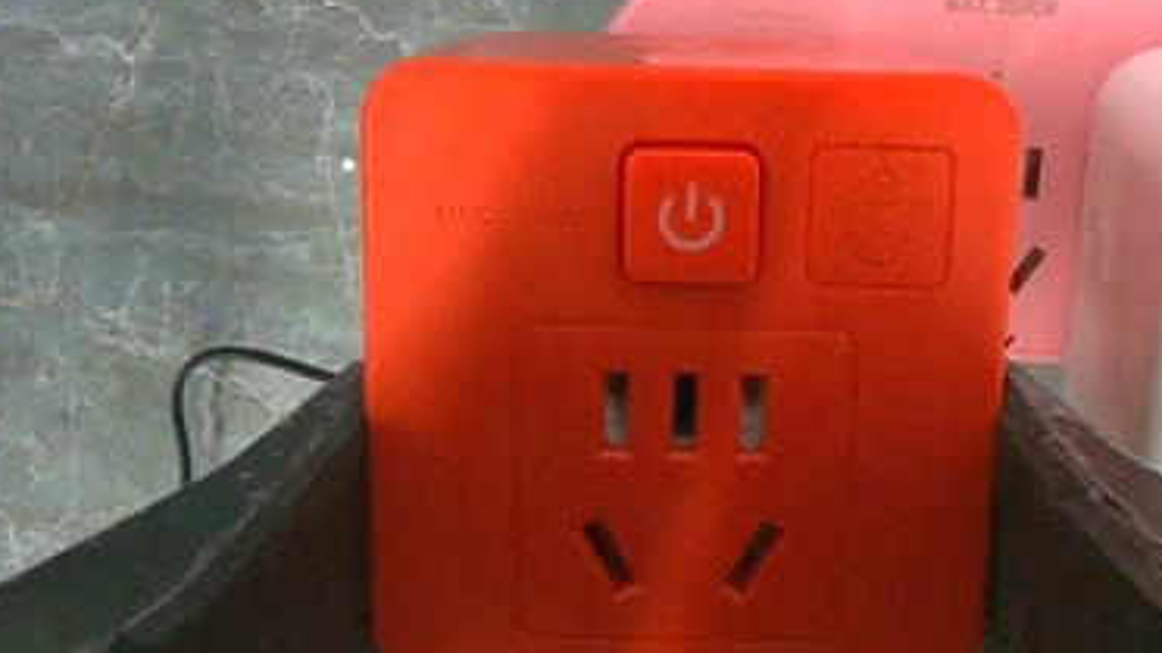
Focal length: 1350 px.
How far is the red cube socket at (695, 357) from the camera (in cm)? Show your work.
Physical size ~ 5.7 cm
Edges: (367, 357), (1001, 357)
Size in pixels = 1001 - 367 = 634 px
Depth = focal length * physical size / size in pixels = 1350 * 5.7 / 634 = 12.1 cm
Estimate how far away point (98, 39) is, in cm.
24.4
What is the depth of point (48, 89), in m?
0.245
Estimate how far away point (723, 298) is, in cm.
12.0
